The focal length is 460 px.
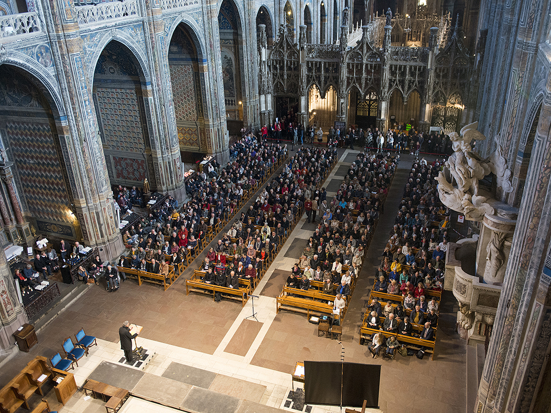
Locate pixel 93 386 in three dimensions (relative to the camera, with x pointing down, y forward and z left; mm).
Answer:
(5341, 13731, 5412)

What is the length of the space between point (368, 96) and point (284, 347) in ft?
77.1

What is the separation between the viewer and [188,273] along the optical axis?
1985cm

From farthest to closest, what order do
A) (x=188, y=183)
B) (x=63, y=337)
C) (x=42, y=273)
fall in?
(x=188, y=183)
(x=42, y=273)
(x=63, y=337)

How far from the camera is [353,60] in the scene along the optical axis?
104ft

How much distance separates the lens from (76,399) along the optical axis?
13943mm

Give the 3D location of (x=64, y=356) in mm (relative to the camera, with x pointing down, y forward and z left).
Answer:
(5046, 15555, 7098)

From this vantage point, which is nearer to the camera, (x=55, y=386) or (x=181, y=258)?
(x=55, y=386)

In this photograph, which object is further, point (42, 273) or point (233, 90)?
point (233, 90)

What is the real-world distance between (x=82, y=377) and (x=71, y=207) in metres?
8.14

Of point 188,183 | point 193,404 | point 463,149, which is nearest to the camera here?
point 463,149

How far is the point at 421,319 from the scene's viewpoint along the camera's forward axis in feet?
50.1

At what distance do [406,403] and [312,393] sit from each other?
493cm

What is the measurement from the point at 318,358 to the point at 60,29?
14.9 metres

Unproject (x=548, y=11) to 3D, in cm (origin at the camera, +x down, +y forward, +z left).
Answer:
(-416, 985, -582)

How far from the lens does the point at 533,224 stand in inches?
335

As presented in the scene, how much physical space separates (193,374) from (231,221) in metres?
10.2

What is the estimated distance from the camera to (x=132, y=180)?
84.9 feet

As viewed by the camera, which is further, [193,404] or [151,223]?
[151,223]

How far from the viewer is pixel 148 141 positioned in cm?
2428

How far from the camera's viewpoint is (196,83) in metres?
27.9

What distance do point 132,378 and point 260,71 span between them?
980 inches

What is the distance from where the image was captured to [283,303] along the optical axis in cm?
1727
